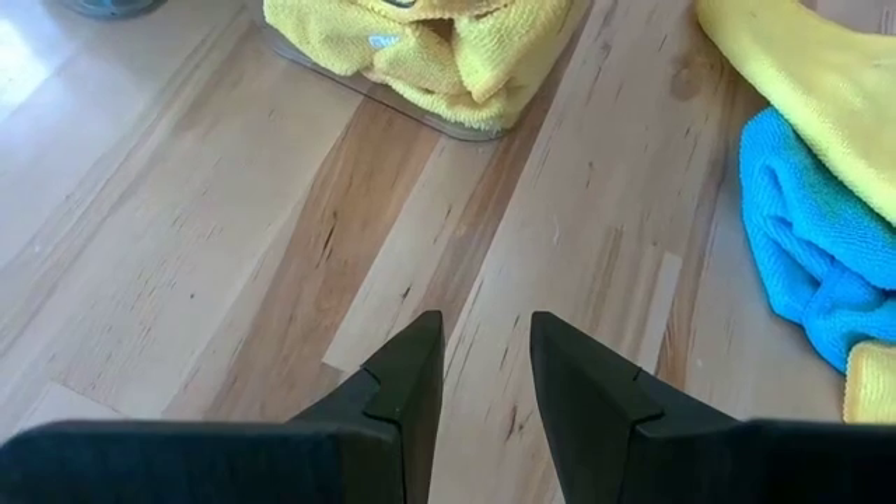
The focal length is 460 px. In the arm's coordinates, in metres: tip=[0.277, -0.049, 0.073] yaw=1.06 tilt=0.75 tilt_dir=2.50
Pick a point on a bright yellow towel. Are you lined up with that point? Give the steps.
Bright yellow towel: pixel (468, 72)
Going straight down, the gripper lands at: (454, 379)
Error right in the image ≈ 0.000 m
Error up in the image ≈ 0.111 m
Image right, in the arm's axes = (cos(yaw), sin(yaw)) = (cos(1.06), sin(1.06)) = (0.489, 0.872)
Image up, in the arm's axes = (-sin(yaw), cos(yaw)) = (-0.872, 0.489)
Move = error right · image right + error up · image up = 0.000 · (0.489, 0.872) + 0.111 · (-0.872, 0.489) = (-0.097, 0.054) m
Goal = tip + move = (0.277, -0.049) + (-0.097, 0.054) = (0.180, 0.005) m
Length of the move = √((-0.097)² + 0.054²) = 0.111 m
Lined up (within 0.02 m)? 0.111 ≥ 0.02, so no
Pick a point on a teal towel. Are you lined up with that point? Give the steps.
Teal towel: pixel (822, 242)
Going straight down, the gripper lands at: (454, 379)
Error right in the image ≈ 0.153 m
Error up in the image ≈ 0.054 m
Image right, in the arm's axes = (cos(yaw), sin(yaw)) = (cos(1.06), sin(1.06)) = (0.489, 0.872)
Image up, in the arm's axes = (-sin(yaw), cos(yaw)) = (-0.872, 0.489)
Move = error right · image right + error up · image up = 0.153 · (0.489, 0.872) + 0.054 · (-0.872, 0.489) = (0.028, 0.160) m
Goal = tip + move = (0.277, -0.049) + (0.028, 0.160) = (0.305, 0.111) m
Length of the move = √(0.028² + 0.160²) = 0.162 m
Lined up (within 0.02 m)? 0.162 ≥ 0.02, so no
